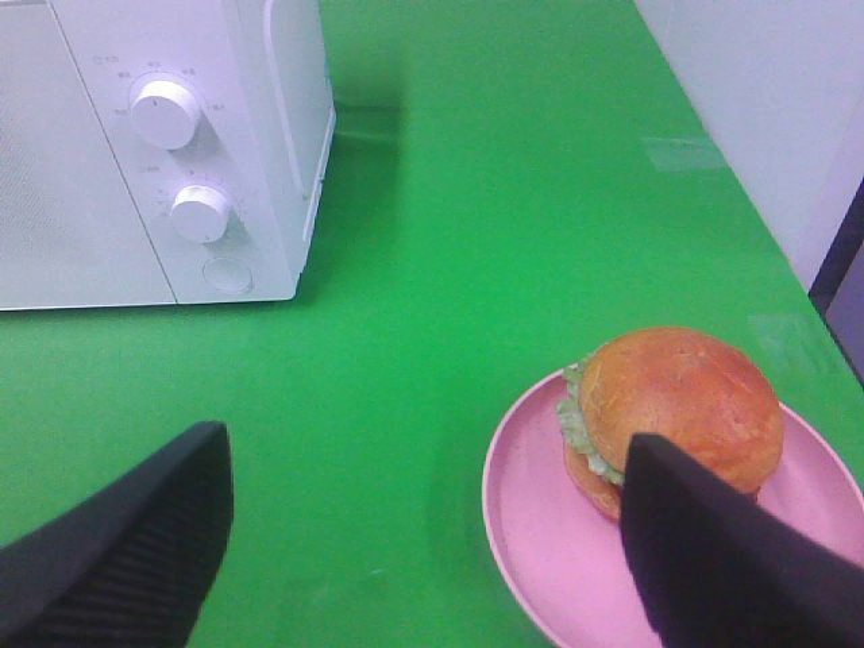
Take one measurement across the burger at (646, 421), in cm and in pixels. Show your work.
True span ~ 10.9 cm
Edge pixels: (562, 437), (777, 397)
Span in the image = sqrt((777 - 562)**2 + (437 - 397)**2) = 219 px
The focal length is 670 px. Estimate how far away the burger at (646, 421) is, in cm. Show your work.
Depth = focal length * true span / span in the image = 670 * 10.9 / 219 = 33.3 cm
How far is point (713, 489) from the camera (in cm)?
9.9
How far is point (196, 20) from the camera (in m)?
0.374
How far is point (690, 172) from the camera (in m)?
0.637
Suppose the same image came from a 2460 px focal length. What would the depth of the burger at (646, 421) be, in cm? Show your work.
Depth = focal length * true span / span in the image = 2460 * 10.9 / 219 = 122.4 cm
